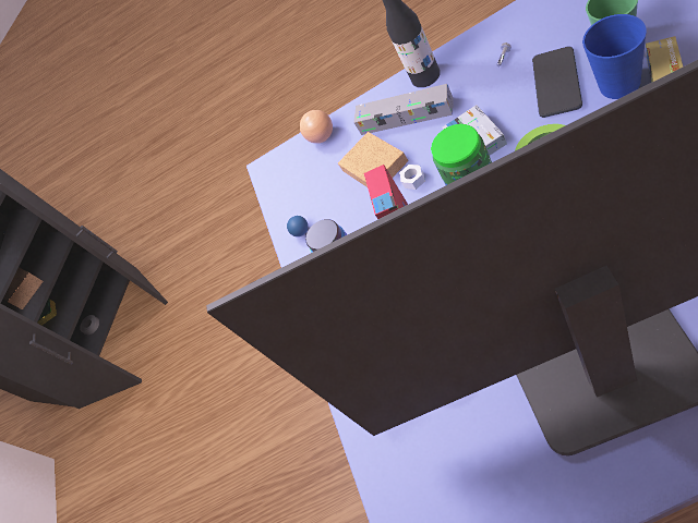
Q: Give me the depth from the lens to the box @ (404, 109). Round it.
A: 1.2 m
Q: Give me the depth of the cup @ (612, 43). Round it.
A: 1.1 m
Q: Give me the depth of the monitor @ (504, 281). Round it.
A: 0.6 m
